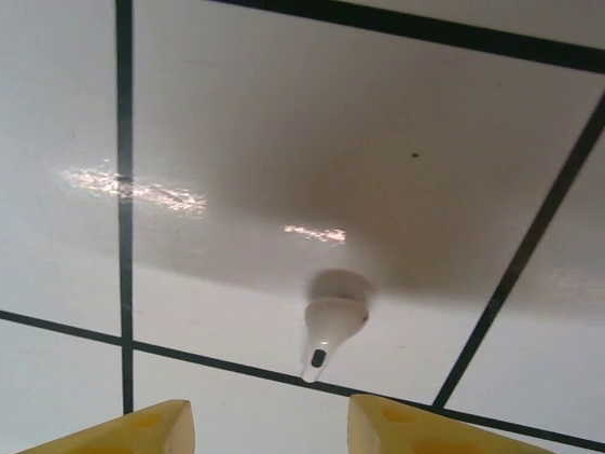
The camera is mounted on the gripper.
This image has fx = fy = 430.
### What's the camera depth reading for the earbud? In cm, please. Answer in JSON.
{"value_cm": 11.4}

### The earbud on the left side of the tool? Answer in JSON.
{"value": false}

